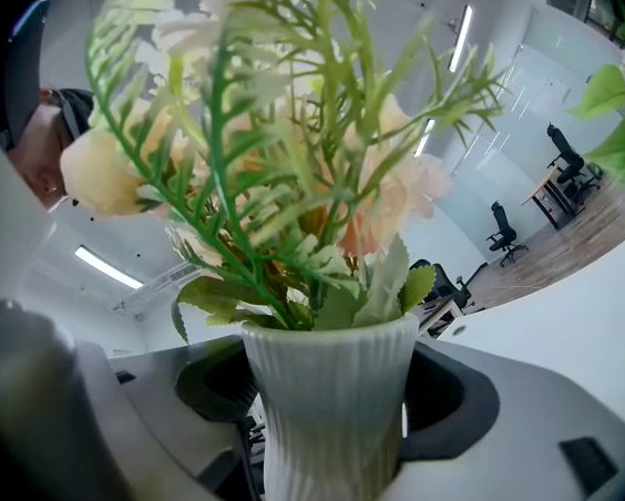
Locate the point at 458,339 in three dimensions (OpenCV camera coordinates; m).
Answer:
(0.508, 0.315, 0.418)

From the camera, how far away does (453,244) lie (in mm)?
3460

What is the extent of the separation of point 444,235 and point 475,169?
1835mm

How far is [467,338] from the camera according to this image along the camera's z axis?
380 mm

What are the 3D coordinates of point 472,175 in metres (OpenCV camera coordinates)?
(3.639, -1.787, 2.698)

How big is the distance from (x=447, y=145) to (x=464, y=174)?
827 millimetres

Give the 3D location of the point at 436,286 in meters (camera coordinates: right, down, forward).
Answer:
(1.495, 0.435, 1.695)

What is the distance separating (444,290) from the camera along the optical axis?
5.360 ft

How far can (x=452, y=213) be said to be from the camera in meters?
3.634

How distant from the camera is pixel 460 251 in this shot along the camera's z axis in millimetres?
3338

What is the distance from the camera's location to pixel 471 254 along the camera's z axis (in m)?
3.214

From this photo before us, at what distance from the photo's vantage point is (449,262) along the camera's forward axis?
3292 millimetres

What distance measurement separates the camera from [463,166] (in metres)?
2.816

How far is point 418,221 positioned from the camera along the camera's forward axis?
159.15 inches
